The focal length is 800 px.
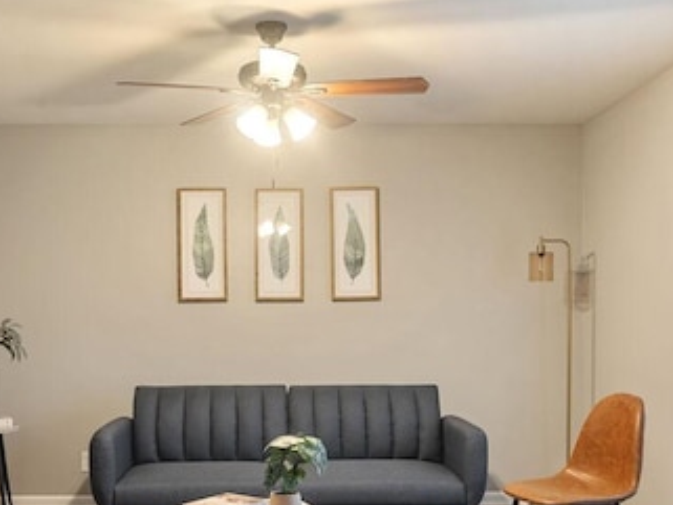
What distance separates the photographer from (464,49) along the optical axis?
4.19 meters

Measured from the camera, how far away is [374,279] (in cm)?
555

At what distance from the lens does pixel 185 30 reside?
380cm

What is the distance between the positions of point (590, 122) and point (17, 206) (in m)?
3.97

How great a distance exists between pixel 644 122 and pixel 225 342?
9.70 feet

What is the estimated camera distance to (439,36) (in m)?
4.01

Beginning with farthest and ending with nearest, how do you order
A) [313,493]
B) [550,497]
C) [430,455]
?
[430,455], [313,493], [550,497]

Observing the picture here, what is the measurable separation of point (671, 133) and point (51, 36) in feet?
10.7

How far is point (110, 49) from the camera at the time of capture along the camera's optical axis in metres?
4.03

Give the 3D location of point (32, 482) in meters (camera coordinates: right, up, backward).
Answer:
(-2.08, -1.57, -5.21)

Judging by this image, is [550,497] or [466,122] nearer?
[550,497]

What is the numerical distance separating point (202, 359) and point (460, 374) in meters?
1.79

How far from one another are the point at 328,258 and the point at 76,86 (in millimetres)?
1985

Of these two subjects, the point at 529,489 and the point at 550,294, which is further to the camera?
the point at 550,294

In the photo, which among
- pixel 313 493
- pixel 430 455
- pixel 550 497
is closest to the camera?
pixel 550 497

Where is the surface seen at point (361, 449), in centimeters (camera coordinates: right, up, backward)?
(16, -126, -500)

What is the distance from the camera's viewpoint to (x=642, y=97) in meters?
4.88

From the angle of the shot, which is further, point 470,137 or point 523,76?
point 470,137

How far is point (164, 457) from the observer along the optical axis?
4884mm

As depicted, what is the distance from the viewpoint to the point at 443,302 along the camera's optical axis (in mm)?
5582

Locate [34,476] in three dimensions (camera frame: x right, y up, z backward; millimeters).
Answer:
(-2062, -1531, -5215)

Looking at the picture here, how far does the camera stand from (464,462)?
4.43m

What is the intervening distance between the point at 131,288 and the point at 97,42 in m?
1.94
